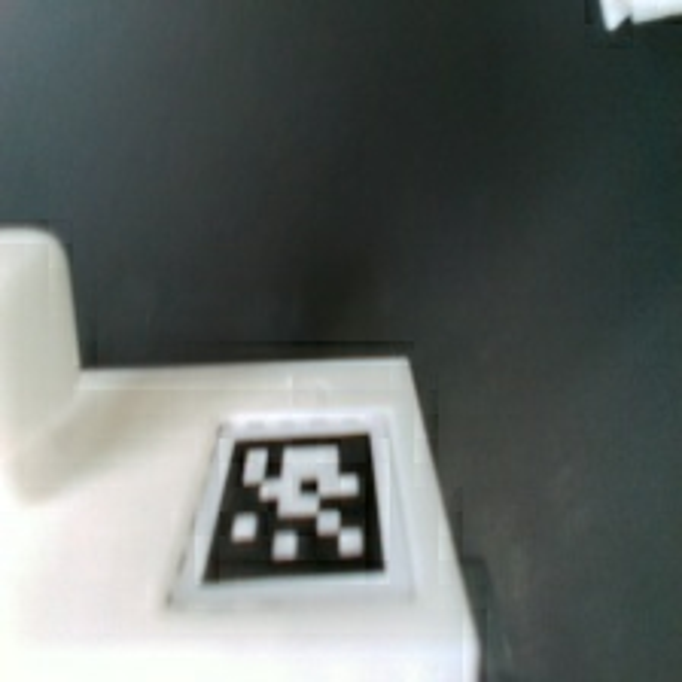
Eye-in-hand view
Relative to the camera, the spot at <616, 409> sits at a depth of 12.5 centimeters.
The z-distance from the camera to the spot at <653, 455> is 12.7 centimeters.
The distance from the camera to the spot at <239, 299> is 11.7 centimeters.
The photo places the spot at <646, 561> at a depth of 13.2 centimeters.
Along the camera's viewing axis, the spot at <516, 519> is 12.9 centimeters out.
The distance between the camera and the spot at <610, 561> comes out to 13.1 centimeters.
